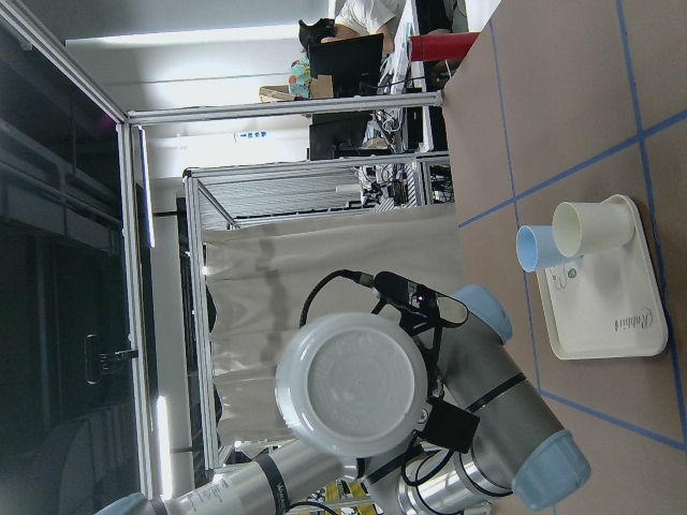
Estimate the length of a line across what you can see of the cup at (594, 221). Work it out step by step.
Physical size: about 6.5 cm
Opposite edges: (594, 203), (594, 251)
Size in pixels = 251 - 203 = 48 px
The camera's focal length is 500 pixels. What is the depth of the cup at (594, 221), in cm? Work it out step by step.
Depth = focal length * physical size / size in pixels = 500 * 6.5 / 48 = 67.7 cm
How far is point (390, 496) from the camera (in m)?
0.625
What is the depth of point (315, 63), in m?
2.143
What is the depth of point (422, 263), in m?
2.009
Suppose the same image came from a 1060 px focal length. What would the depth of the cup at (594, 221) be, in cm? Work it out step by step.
Depth = focal length * physical size / size in pixels = 1060 * 6.5 / 48 = 143.5 cm
